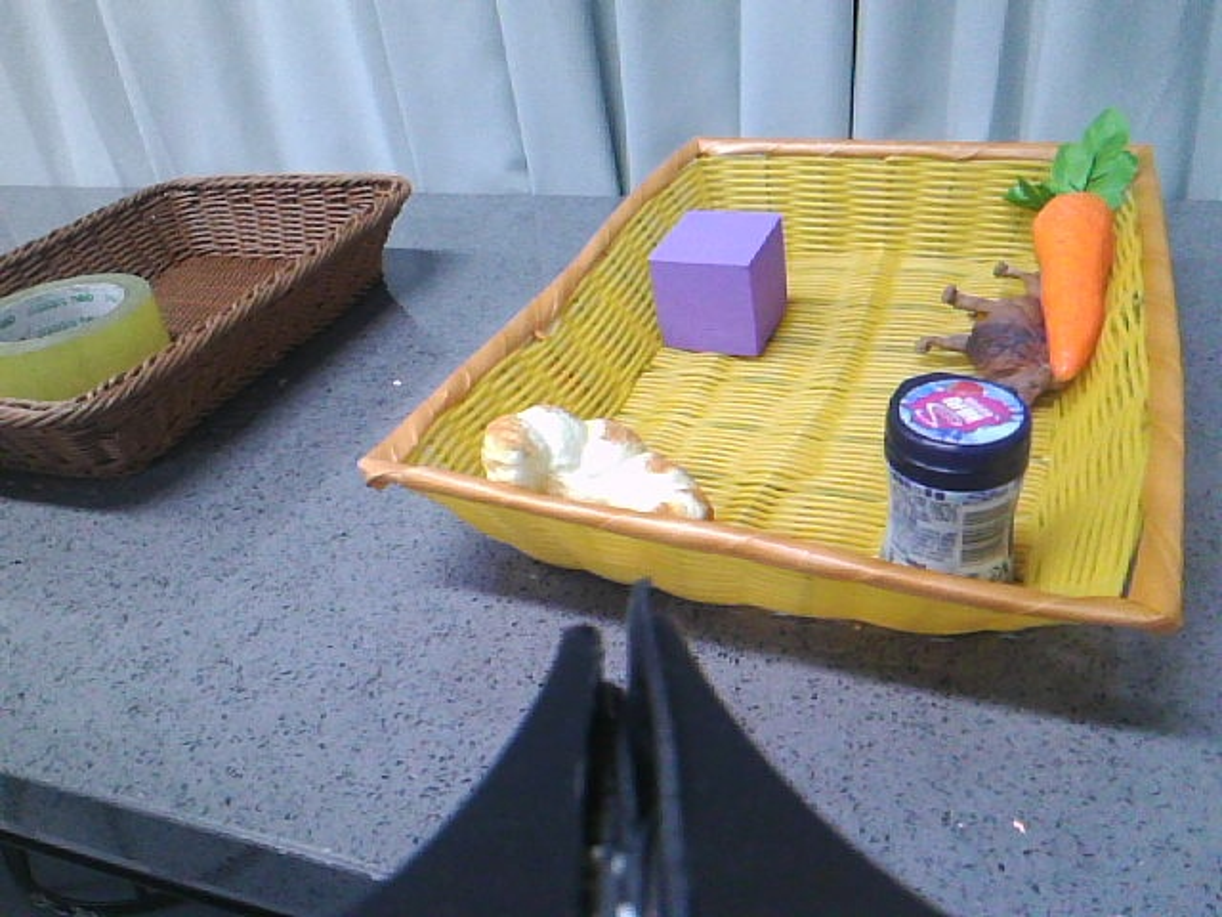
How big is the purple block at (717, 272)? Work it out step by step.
Real size ≈ 8.3 cm
Opposite edges: (717, 211), (717, 352)
Apparent size = 352 - 211 = 141 px
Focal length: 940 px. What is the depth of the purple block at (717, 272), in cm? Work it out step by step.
Depth = focal length × real size / apparent size = 940 × 8.3 / 141 = 55.3 cm
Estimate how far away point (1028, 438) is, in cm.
32.1
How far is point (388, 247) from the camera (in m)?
0.77
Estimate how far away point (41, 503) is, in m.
0.50
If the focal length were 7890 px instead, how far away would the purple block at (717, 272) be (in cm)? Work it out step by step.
Depth = focal length × real size / apparent size = 7890 × 8.3 / 141 = 464.4 cm
